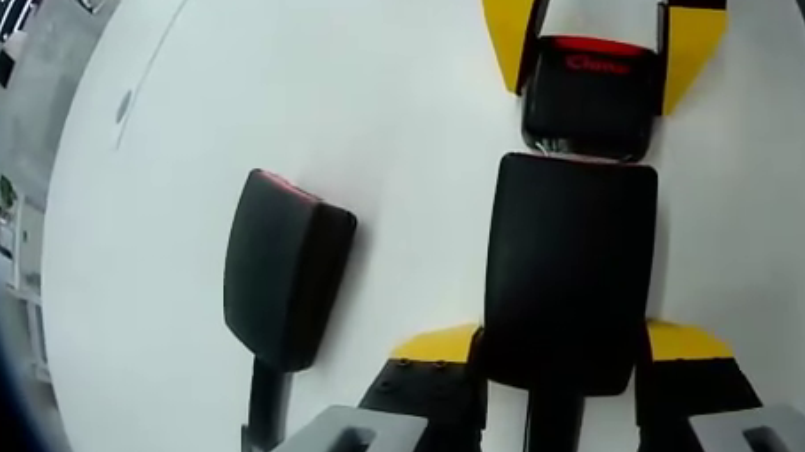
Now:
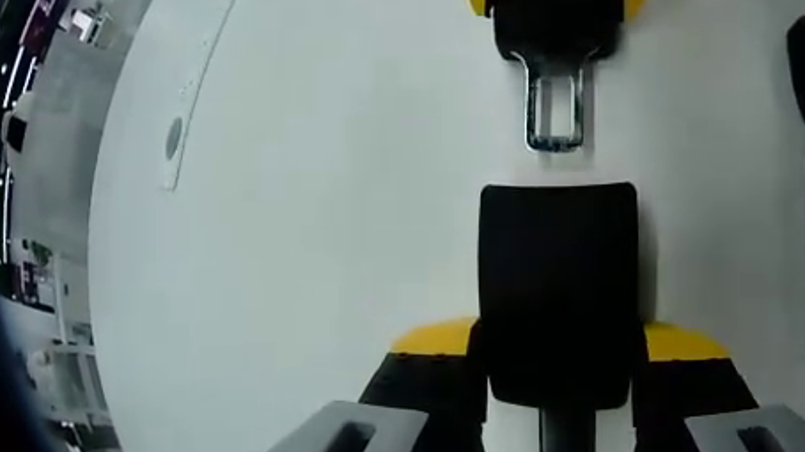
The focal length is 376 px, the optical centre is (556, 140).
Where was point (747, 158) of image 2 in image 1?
[475, 167]
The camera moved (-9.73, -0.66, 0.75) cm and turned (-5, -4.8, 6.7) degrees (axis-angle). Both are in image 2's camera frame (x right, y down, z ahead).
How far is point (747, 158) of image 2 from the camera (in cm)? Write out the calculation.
Same point in image 1: (475, 167)
Lens distortion: too large to triangulate
Estimated depth ~ 14.0 cm
